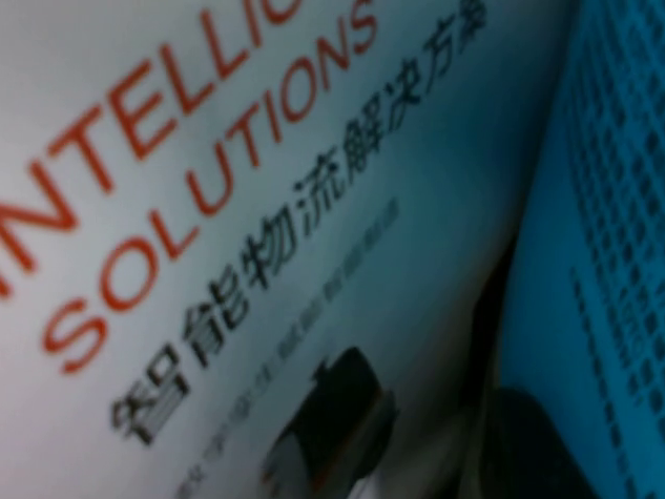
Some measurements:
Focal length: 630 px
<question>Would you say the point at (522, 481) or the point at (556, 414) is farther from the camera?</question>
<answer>the point at (556, 414)</answer>
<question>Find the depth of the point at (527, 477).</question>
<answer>roughly 81 millimetres</answer>
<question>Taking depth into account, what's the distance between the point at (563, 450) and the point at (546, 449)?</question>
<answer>roughly 2 millimetres</answer>
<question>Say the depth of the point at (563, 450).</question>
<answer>roughly 88 millimetres</answer>
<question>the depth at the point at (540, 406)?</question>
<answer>roughly 104 millimetres</answer>
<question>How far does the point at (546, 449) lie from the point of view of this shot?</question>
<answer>roughly 88 millimetres</answer>
